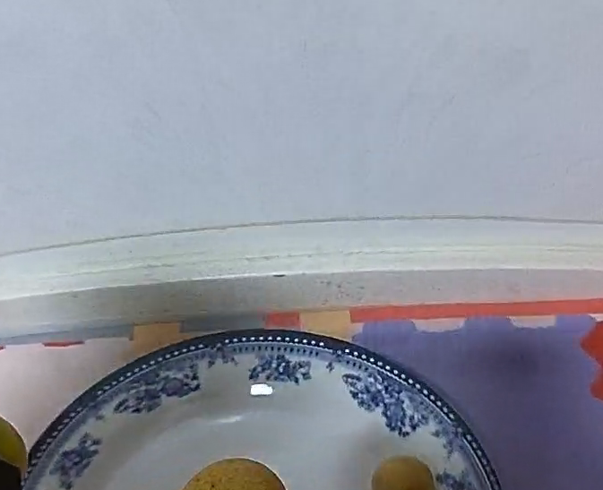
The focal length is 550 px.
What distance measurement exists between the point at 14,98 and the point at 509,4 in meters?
0.212

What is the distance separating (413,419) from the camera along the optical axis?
0.234 metres

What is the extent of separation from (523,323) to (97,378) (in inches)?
8.84

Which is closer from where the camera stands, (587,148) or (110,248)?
(587,148)

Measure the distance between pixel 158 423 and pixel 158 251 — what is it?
0.087m

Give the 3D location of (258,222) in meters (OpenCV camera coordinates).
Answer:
(-0.021, -0.011, 0.270)

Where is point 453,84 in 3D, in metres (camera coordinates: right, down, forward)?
(0.065, -0.071, 0.225)

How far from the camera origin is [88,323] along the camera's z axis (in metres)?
0.284

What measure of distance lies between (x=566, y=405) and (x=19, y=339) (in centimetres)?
30.2

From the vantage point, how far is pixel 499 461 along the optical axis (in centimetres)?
22.3

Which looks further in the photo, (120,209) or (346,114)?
(120,209)

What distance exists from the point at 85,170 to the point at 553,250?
235mm

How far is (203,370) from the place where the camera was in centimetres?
26.3

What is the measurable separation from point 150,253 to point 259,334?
6.9 cm

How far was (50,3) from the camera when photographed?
195 mm

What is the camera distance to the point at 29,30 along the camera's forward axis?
0.658 ft

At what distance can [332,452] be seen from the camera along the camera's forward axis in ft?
0.757

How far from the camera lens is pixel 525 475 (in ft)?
0.715

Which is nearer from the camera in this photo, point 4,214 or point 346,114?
point 346,114

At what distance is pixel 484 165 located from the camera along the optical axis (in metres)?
0.250

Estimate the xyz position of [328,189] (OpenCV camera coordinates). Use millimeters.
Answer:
(13, -26, 259)
